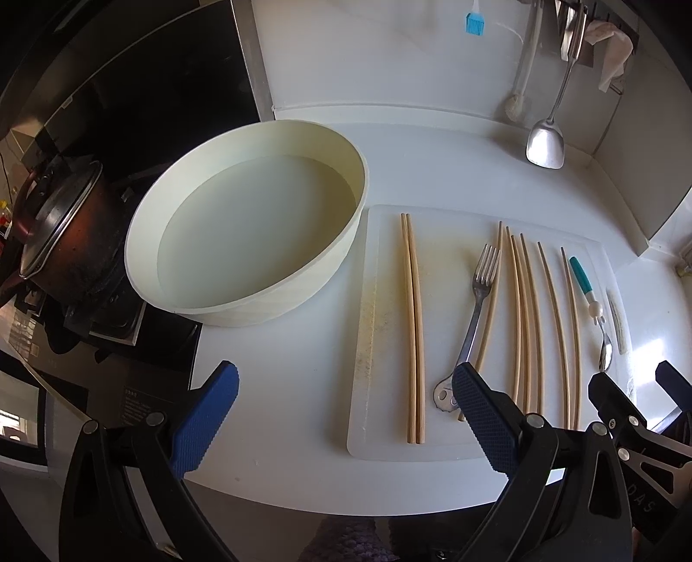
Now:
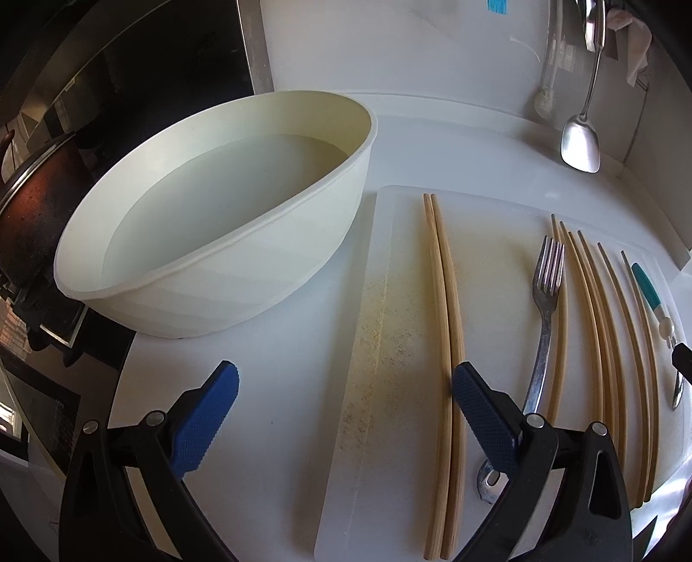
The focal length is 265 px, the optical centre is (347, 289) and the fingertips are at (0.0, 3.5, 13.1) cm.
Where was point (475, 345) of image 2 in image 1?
[429, 319]
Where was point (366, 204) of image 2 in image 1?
[360, 220]
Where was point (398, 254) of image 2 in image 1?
[383, 262]
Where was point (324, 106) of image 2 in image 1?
[321, 138]
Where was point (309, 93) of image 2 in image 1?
[307, 125]
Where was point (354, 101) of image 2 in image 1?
[346, 137]
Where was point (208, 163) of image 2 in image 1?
[227, 184]
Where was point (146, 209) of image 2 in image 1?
[183, 228]
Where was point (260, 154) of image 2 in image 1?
[272, 176]
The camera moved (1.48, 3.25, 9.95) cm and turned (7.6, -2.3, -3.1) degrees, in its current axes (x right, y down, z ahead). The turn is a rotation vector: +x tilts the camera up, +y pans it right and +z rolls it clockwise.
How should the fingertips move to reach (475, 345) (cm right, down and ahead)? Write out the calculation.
Same point in image 1: (429, 319)
Lens distortion: too large to triangulate
Depth by eye ≈ 13.0 cm
Right of the camera ≈ 7.0 cm
Down from the camera ≈ 3.1 cm
From the fingertips = (right, down, depth) - fingertips = (7.0, 3.1, 13.0) - (0.0, 3.5, 13.1) = (7.0, -0.4, -0.1) cm
Between the fingers? no
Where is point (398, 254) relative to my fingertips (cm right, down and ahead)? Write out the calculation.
Same point in image 1: (383, 262)
Lens distortion: small
Corrected for the turn = (383, 262) rotated by (-7.6, 2.3, 3.1) degrees = (394, 299)
Disparity in y = 299 - 254 = 45 px
Pixels from centre = 299 - 289 = 10 px
Depth = (focal length · move down - pixels from centre · move ahead) / disparity = (265 · 3.25 - 10 · 9.95) / 45 = (861.25 - 99.5) / 45 = 761.75 / 45 = 16.9 cm
Right of the camera = (x - centre x) · depth / focal length = (398 - 347) · 16.9 / 265 = 3.3 cm
Down from the camera = (y - centre y) · depth / focal length = (254 - 289) · 16.9 / 265 = -2.2 cm
From the fingertips = (right, down, depth) - fingertips = (3.3, -2.2, 16.9) - (0.0, 3.5, 13.1) = (3.3, -5.7, 3.8) cm
Between the fingers? no
